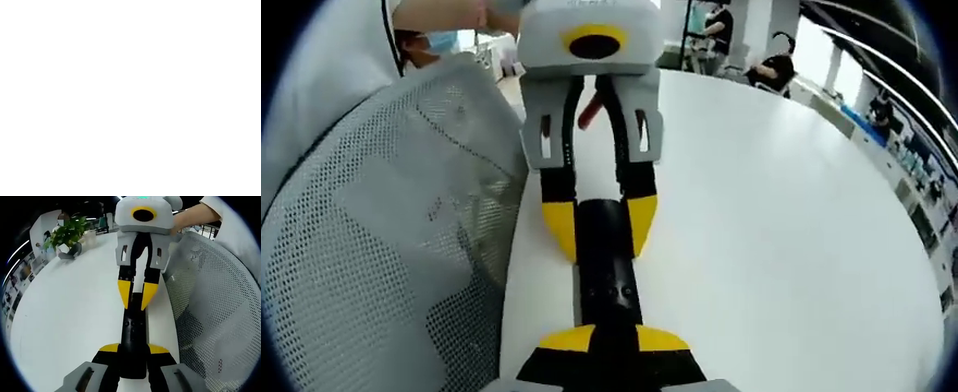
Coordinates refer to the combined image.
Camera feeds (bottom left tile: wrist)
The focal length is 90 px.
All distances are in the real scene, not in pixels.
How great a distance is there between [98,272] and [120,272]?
170 millimetres

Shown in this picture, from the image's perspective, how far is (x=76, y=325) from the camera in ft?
0.470

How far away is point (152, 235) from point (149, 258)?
0.125 feet

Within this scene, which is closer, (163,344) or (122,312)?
(163,344)

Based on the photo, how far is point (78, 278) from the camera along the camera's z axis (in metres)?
0.240

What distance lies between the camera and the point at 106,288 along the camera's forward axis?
20.4 cm

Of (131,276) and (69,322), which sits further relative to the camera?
(69,322)

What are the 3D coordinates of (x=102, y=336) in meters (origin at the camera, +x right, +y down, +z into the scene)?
(-0.055, 0.060, 0.134)

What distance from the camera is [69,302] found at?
180 millimetres

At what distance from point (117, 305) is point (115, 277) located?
3.89 inches

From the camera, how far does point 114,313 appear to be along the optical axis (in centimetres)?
16.2

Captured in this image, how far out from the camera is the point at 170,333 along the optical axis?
13.4cm

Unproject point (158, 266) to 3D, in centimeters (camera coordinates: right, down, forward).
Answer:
(3.5, -5.1, 11.5)

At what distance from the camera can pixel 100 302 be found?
0.179 metres

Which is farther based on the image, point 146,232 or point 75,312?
point 75,312

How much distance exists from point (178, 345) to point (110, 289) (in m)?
0.187

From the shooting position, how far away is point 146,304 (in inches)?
5.32
